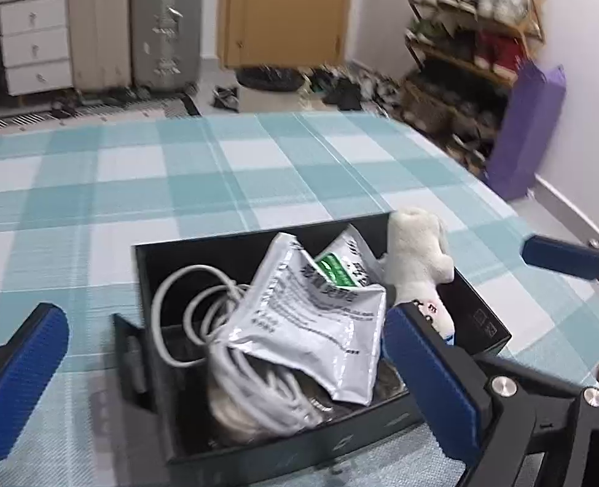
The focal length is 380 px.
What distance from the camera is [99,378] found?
193 mm

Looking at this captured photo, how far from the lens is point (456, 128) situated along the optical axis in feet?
5.397

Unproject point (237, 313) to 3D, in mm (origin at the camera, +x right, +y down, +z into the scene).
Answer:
(-26, 30, 159)

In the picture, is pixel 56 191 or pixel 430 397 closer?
pixel 430 397

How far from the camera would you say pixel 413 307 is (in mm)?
112

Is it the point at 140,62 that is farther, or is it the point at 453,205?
the point at 140,62

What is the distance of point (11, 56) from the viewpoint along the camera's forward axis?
3.959 feet

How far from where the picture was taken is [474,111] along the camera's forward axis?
1.396m

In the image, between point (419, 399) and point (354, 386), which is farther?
point (354, 386)

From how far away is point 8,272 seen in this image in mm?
230

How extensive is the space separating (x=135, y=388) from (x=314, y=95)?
1960 millimetres

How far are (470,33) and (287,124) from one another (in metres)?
1.375

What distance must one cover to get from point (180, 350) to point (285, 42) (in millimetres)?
2446

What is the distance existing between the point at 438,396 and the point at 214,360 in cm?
8.2

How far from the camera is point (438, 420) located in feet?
0.266

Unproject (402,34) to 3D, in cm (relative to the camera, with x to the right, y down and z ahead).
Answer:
(66.9, -120.8, 195.8)

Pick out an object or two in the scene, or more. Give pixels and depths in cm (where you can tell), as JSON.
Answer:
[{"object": "coiled white cable", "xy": [192, 310]}, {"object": "white plush toy", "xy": [413, 255], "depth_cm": 19.2}, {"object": "silver printed pouch", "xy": [308, 316], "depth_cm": 17.7}, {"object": "shoe rack", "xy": [474, 21], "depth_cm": 128.5}, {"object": "black open box", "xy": [351, 443], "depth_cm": 16.9}, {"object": "table", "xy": [82, 181], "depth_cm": 33.8}]

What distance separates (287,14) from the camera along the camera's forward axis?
2107mm
